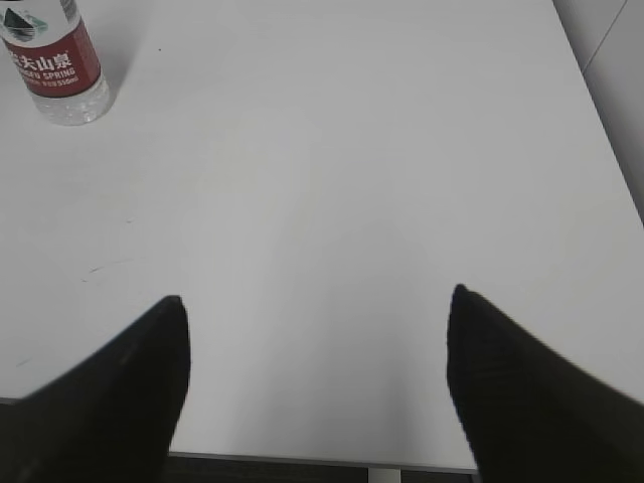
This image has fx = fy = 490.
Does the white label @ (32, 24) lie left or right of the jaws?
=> left
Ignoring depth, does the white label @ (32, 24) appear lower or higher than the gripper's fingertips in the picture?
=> higher
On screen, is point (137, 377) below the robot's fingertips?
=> yes
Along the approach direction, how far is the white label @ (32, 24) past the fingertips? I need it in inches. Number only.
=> 10.5
